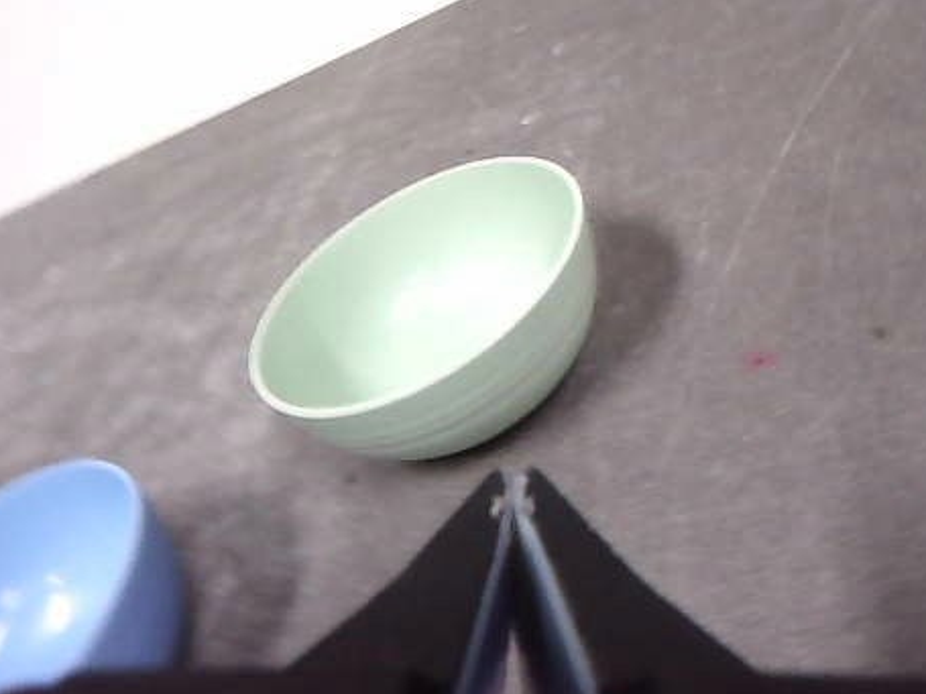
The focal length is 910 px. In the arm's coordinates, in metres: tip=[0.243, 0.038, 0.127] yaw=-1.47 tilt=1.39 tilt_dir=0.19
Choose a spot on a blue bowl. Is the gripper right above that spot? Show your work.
Blue bowl: at (9, 631)
Going straight down, the gripper lands: below the image
Error right in the image ≈ -0.259 m
Error up in the image ≈ 0.132 m
Image right, in the arm's axes = (cos(yaw), sin(yaw)) = (cos(-1.47), sin(-1.47)) = (0.101, -0.995)
Image up, in the arm's axes = (-sin(yaw), cos(yaw)) = (0.995, 0.101)
Move = error right × image right + error up × image up = -0.259 × (0.101, -0.995) + 0.132 × (0.995, 0.101) = (0.105, 0.271) m
Goal = tip + move = (0.243, 0.038) + (0.105, 0.271) = (0.348, 0.309) m
Distance to move = √(0.105² + 0.271²) = 0.291 m
Lined up (within 0.02 m)? 0.291 ≥ 0.02, so no
